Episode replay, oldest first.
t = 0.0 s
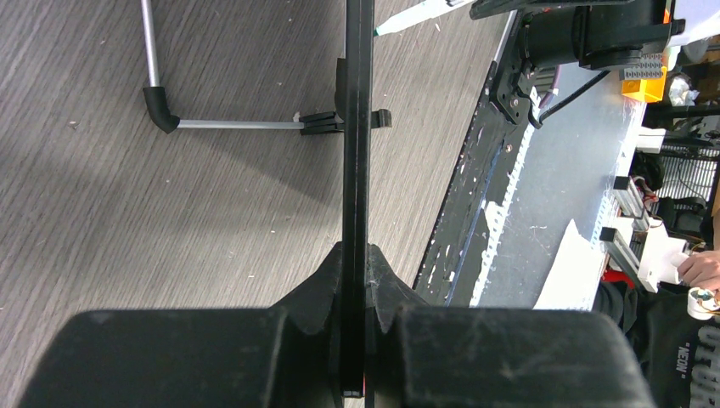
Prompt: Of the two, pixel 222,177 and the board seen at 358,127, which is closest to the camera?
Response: the board seen at 358,127

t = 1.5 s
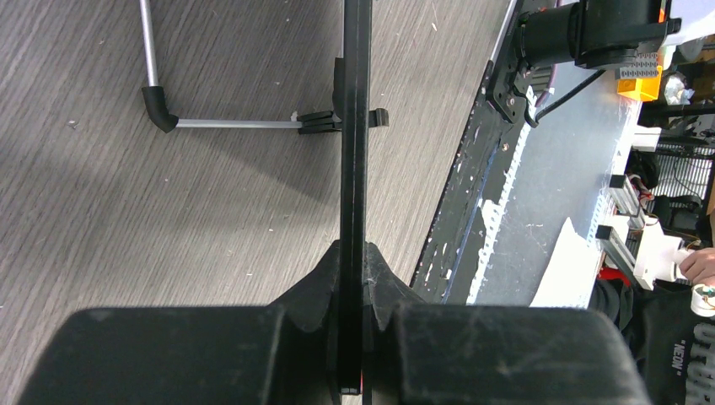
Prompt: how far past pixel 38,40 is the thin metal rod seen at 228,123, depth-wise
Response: about 62 millimetres

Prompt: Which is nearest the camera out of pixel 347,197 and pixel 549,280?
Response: pixel 347,197

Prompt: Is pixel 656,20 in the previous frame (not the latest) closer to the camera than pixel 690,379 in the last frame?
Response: yep

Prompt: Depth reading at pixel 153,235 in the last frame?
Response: about 216 millimetres

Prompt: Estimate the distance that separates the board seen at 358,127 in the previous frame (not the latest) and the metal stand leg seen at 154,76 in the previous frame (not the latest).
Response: about 178 millimetres

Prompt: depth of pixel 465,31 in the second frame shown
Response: about 386 millimetres

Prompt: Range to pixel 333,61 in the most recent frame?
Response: about 282 millimetres

